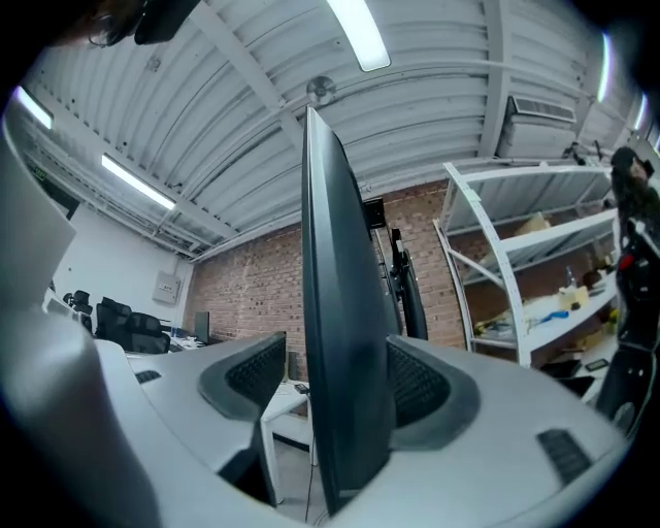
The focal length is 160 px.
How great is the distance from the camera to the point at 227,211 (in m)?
2.211

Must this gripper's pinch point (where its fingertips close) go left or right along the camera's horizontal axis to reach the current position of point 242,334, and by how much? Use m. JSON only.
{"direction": "left", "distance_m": 1.077}

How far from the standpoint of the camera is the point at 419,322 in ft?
1.531

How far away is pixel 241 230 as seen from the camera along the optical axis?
8.852 feet

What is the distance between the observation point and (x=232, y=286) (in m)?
2.088

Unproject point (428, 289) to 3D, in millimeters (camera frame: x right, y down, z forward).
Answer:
(767, 225, 1089)

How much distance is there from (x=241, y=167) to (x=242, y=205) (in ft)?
2.285

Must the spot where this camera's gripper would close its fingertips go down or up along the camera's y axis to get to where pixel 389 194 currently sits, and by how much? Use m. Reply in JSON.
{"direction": "up", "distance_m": 0.777}

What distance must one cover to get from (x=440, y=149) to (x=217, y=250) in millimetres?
3756

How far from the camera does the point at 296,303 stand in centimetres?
154.2

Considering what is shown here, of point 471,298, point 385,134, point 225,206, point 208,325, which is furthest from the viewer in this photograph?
point 225,206

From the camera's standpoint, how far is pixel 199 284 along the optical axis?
2.661 m

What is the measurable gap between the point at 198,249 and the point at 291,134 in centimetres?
334.4

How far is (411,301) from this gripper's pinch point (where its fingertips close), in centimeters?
50.6

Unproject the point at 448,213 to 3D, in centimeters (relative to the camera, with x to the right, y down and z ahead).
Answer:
(86.9, -34.5, 96.3)

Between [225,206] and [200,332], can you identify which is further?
[225,206]

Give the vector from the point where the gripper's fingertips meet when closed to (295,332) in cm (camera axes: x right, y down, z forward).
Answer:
(-33.4, 65.1, 131.3)

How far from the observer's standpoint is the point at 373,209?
819 millimetres

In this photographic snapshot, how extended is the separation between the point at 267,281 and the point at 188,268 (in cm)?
290.4

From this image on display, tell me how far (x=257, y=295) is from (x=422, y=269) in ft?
5.963

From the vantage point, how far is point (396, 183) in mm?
1476

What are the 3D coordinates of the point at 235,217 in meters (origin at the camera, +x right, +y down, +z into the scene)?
(-1.605, -0.739, 2.348)

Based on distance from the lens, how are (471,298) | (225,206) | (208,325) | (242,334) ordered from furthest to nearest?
(225,206), (242,334), (208,325), (471,298)

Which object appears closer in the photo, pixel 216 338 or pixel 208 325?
pixel 208 325

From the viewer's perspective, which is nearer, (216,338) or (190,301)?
(216,338)

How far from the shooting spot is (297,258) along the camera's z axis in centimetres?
176.3

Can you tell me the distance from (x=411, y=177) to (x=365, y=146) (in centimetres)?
59.4
